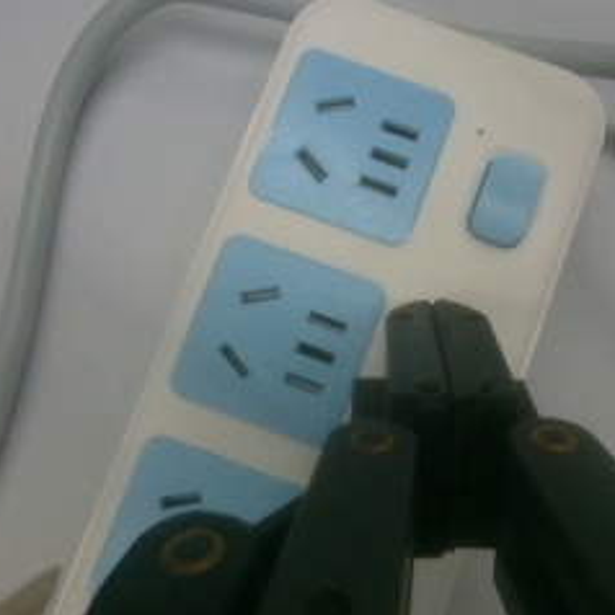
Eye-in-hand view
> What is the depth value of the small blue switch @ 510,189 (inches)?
4.5 inches
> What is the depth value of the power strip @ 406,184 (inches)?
4.5 inches
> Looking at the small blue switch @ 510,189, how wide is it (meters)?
0.012 meters
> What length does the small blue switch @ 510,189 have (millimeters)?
19 millimeters
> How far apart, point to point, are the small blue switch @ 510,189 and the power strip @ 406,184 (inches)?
0.8 inches
